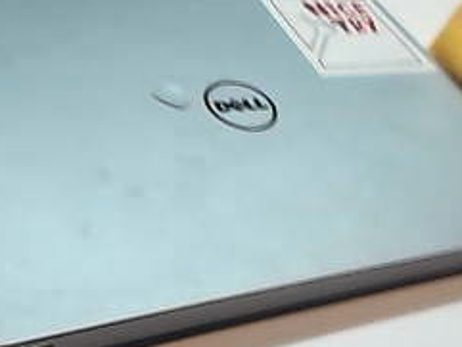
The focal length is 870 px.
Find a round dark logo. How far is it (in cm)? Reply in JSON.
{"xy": [240, 104], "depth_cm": 45.6}
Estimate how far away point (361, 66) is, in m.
0.53
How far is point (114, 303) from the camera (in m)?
0.33
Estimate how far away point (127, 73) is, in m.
0.45
